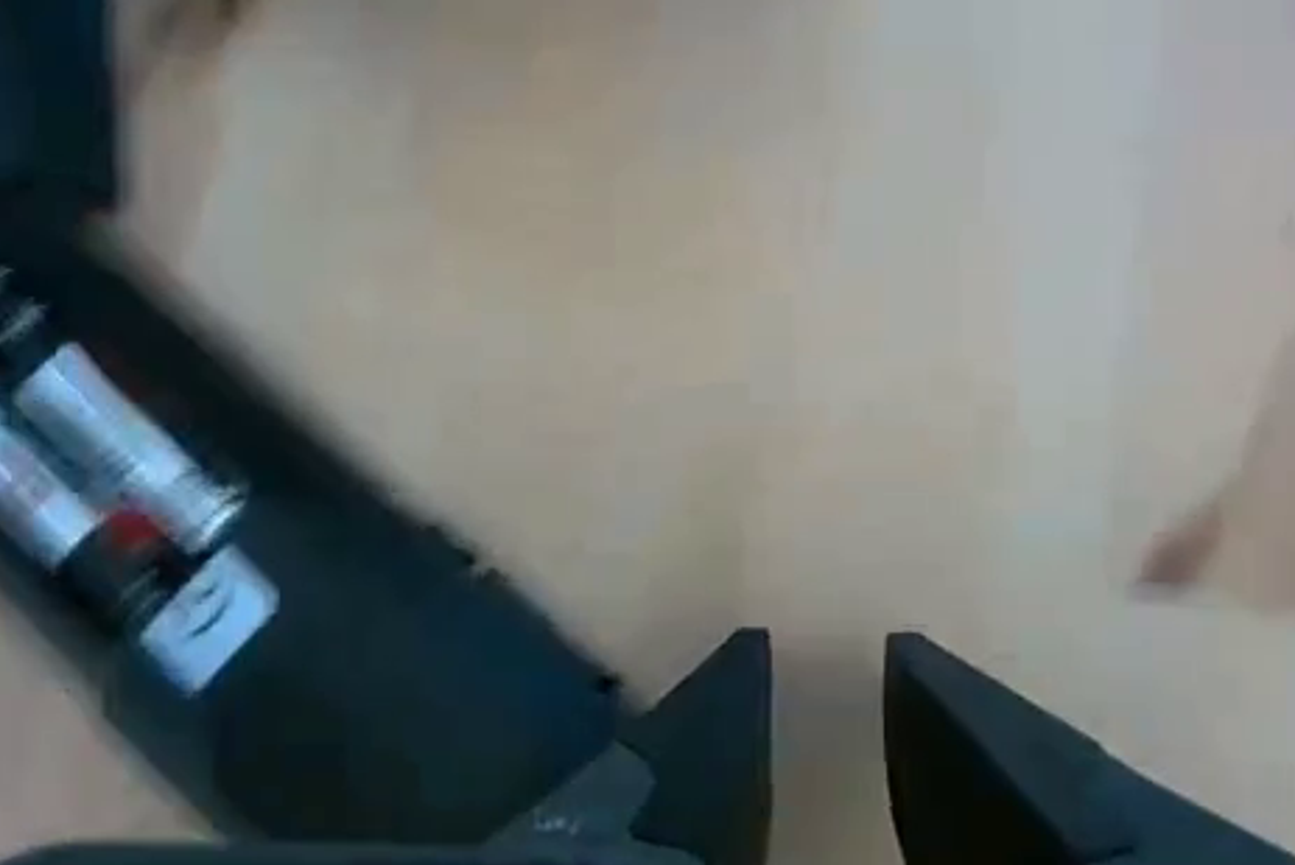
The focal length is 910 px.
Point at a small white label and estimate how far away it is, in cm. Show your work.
Position in the image: (216, 614)
Endpoints: (164, 668), (256, 571)
Apparent size = √((256 − 164)² + (668 − 571)²) = 134 px
Real size ≈ 1.5 cm
Distance = focal length × real size ÷ apparent size = 910 × 1.5 ÷ 134 = 10.2 cm
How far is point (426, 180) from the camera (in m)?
0.118
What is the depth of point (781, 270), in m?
0.114
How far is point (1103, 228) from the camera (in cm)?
11.1
